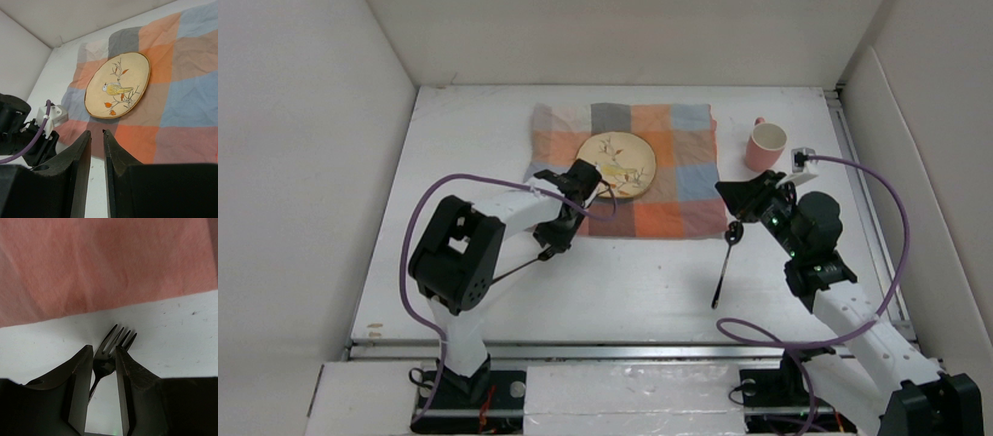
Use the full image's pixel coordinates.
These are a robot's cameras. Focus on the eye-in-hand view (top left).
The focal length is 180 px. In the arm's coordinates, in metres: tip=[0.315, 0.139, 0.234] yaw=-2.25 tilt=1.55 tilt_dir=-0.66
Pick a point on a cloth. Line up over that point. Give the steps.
Cloth: pixel (184, 113)
Where the gripper would land: (178, 186)
Error right in the image: about 0.044 m
Error up in the image: about 0.113 m
Image right, in the arm's axes = (cos(yaw), sin(yaw)) = (cos(-2.25), sin(-2.25)) = (-0.628, -0.778)
Image up, in the arm's axes = (-sin(yaw), cos(yaw)) = (0.778, -0.628)
Move = error right * image right + error up * image up = 0.044 * (-0.628, -0.778) + 0.113 * (0.778, -0.628) = (0.060, -0.105) m
Target = tip + move = (0.315, 0.139) + (0.060, -0.105) = (0.375, 0.034) m
Distance to move = sqrt(0.060^2 + (-0.105)^2) = 0.121 m
Lined up already (within 0.02 m)? 0.121 >= 0.02, so no
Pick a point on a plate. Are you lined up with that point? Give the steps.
Plate: pixel (116, 86)
Where the gripper would land: (178, 186)
Error right in the image: about -0.090 m
Error up in the image: about 0.261 m
Image right, in the arm's axes = (cos(yaw), sin(yaw)) = (cos(-2.25), sin(-2.25)) = (-0.628, -0.778)
Image up, in the arm's axes = (-sin(yaw), cos(yaw)) = (0.778, -0.628)
Move = error right * image right + error up * image up = -0.090 * (-0.628, -0.778) + 0.261 * (0.778, -0.628) = (0.260, -0.094) m
Target = tip + move = (0.315, 0.139) + (0.260, -0.094) = (0.575, 0.045) m
Distance to move = sqrt(0.260^2 + (-0.094)^2) = 0.276 m
Lined up (within 0.02 m)? 0.276 >= 0.02, so no
